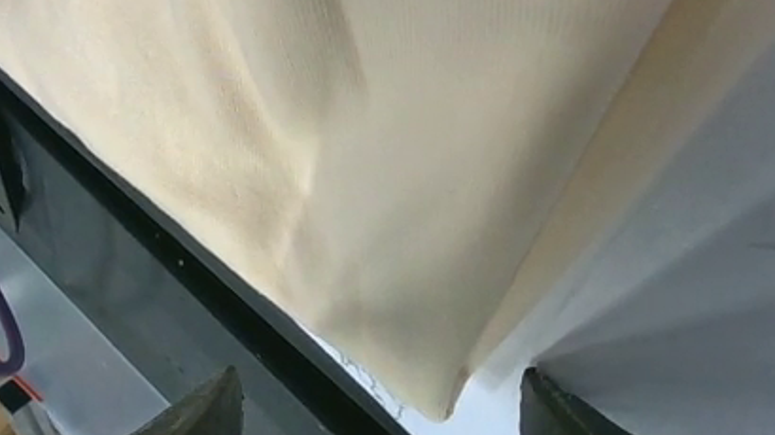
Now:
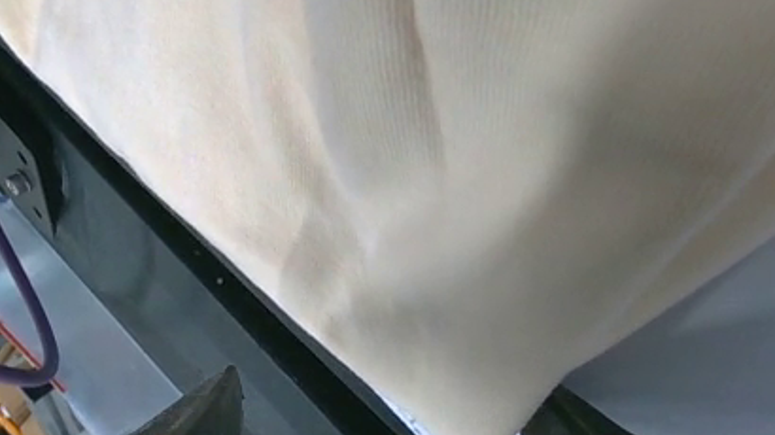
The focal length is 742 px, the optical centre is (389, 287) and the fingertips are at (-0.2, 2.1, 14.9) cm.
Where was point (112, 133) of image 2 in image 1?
[56, 102]
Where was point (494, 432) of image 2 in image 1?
[442, 374]
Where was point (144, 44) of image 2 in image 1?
[77, 0]
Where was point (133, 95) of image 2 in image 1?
[72, 57]
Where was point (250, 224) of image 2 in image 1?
[192, 179]
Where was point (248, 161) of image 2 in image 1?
[185, 111]
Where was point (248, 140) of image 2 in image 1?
[183, 89]
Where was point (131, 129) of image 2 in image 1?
[73, 94]
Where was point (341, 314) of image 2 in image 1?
[287, 265]
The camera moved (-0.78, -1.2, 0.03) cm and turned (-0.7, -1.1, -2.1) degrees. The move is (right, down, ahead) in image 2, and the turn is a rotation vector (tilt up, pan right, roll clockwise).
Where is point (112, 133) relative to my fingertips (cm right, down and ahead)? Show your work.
In image 1: (56, 102)
Lens distortion: small
Without the rotation = (56, 102) rotated by (0.7, 1.1, 2.1) degrees = (79, 82)
Shift in y = 82 - 133 = -51 px
Pixels from centre = 82 - 287 = -205 px
Depth = (focal length * move down - pixels from centre * move ahead) / shift = (742 * (-1.2) - (-205) * 0.03) / (-51) = (-890.4 - (-6.15)) / (-51) = -884.25 / (-51) = 17.3 cm
Right of the camera = (x - centre x) * depth / focal length = (112 - 389) * 17.3 / 742 = -6.5 cm
Down from the camera = (y - centre y) * depth / focal length = (133 - 287) * 17.3 / 742 = -3.6 cm
Offset = (right, down, depth) - fingertips = (-6.5, -3.6, 17.3) - (-0.2, 2.1, 14.9) = (-6.3, -5.7, 2.4) cm
Between the fingers? no
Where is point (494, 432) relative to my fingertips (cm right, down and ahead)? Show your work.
In image 1: (442, 374)
Lens distortion: small
Without the rotation = (442, 374) rotated by (0.7, 1.1, 2.1) degrees = (453, 367)
Shift in y = 367 - 432 = -65 px
Pixels from centre = 367 - 287 = 80 px
Depth = (focal length * move down - pixels from centre * move ahead) / shift = (742 * (-1.2) - 80 * 0.03) / (-65) = (-890.4 - 2.4) / (-65) = -892.8 / (-65) = 13.7 cm
Right of the camera = (x - centre x) * depth / focal length = (494 - 389) * 13.7 / 742 = 1.9 cm
Down from the camera = (y - centre y) * depth / focal length = (432 - 287) * 13.7 / 742 = 2.7 cm
Offset = (right, down, depth) - fingertips = (1.9, 2.7, 13.7) - (-0.2, 2.1, 14.9) = (2.1, 0.6, -1.2) cm
Between the fingers? maybe
